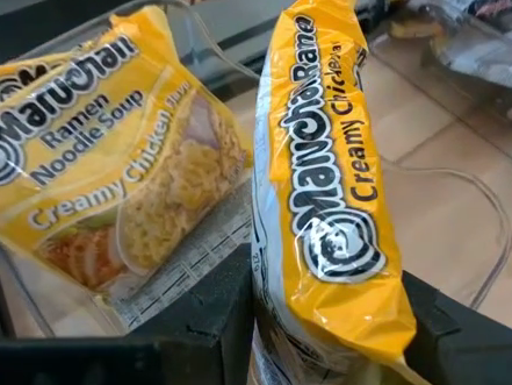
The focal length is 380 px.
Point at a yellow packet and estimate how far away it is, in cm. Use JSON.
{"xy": [87, 171], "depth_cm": 18.1}
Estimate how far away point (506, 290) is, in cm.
23.7
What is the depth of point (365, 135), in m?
0.084
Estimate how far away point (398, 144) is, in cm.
30.4
